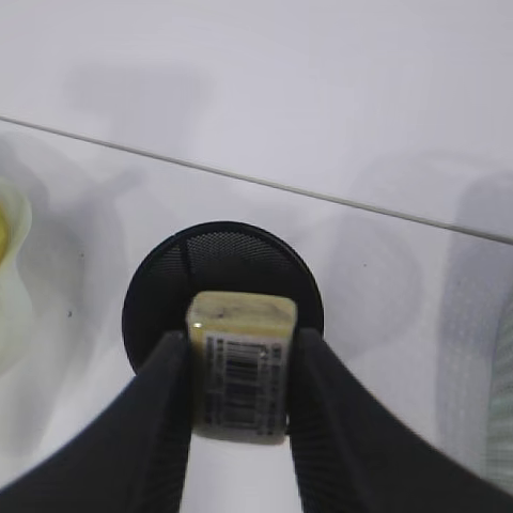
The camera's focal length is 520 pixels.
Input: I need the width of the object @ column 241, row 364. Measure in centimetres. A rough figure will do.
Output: approx. 2 cm
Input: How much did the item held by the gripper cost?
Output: The photo doesn't show a readable price, so I can't tell what it cost.
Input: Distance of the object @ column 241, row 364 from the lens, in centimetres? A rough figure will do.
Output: approx. 11 cm
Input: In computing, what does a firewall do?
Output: It monitors network traffic and blocks connections that its rules don't allow.
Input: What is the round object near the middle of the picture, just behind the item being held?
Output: A black mesh container
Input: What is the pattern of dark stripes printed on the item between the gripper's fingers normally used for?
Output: Scanning to identify a product
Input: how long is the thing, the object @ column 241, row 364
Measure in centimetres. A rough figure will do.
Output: approx. 3 cm
